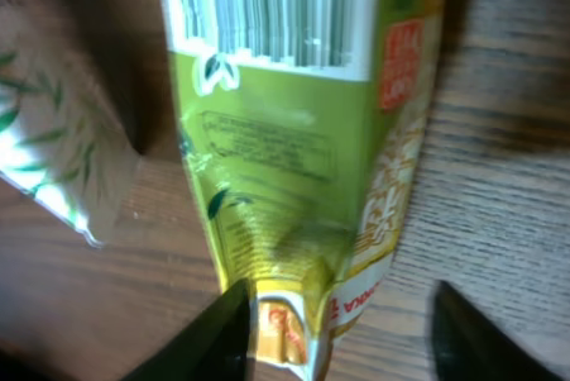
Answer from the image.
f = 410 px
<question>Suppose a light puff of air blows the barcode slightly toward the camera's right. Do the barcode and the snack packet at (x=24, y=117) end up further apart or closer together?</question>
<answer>Further apart.</answer>
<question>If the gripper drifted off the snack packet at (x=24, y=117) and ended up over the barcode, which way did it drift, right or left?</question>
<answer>Right.</answer>
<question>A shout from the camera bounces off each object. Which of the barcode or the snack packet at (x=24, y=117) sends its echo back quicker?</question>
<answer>The barcode.</answer>
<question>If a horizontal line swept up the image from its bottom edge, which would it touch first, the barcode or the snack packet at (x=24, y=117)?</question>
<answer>The snack packet.</answer>
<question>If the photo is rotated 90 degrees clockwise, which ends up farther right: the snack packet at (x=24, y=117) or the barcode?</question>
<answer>The barcode.</answer>
